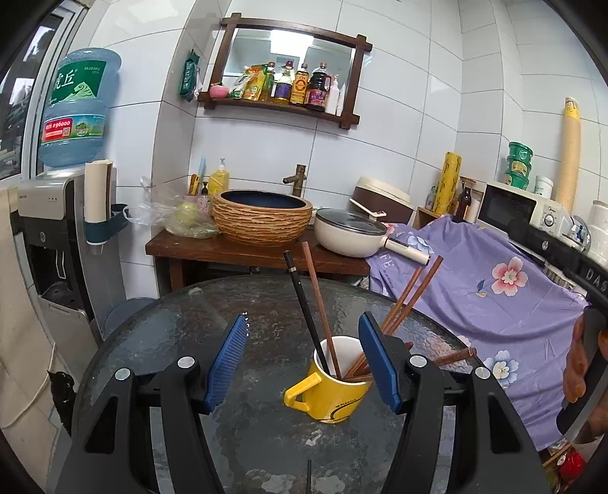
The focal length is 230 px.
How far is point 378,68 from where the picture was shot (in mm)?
906

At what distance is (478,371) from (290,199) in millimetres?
996

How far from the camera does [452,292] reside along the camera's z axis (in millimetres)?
709

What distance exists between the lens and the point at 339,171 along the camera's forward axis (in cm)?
112.9

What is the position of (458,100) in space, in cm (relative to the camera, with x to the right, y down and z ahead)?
(100.4, -100.7, 100.1)

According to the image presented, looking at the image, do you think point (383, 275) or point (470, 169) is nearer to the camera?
point (383, 275)

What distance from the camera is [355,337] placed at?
45.8 cm

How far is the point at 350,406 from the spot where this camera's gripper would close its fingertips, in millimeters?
207

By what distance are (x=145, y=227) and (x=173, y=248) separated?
158 millimetres

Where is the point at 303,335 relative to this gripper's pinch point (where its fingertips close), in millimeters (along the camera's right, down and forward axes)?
(0, 121, 310)

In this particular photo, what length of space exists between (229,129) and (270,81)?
11.99 inches

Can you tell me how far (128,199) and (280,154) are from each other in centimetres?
71.7

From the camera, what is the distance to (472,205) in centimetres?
93.6

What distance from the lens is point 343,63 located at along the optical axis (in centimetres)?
88.7

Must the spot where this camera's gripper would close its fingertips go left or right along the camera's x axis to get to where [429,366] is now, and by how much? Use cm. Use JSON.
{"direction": "right", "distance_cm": 4.5}

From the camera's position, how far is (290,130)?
1.009 metres

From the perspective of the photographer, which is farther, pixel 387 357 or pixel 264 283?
pixel 264 283

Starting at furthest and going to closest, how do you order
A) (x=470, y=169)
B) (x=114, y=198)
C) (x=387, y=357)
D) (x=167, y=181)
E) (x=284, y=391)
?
1. (x=470, y=169)
2. (x=167, y=181)
3. (x=114, y=198)
4. (x=284, y=391)
5. (x=387, y=357)

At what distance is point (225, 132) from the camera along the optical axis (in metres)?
0.959

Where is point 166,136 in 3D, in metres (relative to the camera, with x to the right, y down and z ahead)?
(-0.500, -0.432, 0.658)

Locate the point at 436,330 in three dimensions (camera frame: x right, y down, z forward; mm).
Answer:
(342, 190, 507)

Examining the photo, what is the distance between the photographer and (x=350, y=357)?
0.296 m

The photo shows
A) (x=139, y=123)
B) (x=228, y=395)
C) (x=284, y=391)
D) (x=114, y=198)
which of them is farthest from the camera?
(x=114, y=198)

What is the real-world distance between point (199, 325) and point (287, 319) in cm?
18.2

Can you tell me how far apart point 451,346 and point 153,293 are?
1.032 m

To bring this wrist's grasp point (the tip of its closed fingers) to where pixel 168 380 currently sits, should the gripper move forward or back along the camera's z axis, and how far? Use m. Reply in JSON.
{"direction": "back", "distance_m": 0.069}

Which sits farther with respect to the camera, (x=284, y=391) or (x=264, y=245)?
(x=264, y=245)
